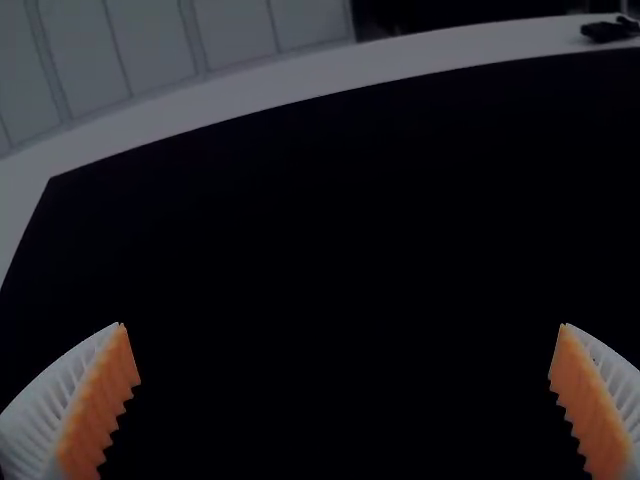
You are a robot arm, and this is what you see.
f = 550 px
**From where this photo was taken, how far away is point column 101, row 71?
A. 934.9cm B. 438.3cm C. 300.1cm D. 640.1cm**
C

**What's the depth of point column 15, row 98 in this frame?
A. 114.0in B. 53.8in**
A

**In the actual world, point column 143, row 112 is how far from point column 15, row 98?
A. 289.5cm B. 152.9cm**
A

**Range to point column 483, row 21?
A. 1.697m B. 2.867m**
B

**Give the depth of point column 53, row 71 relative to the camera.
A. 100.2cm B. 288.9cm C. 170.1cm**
B

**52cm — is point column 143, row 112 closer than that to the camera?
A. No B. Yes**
A

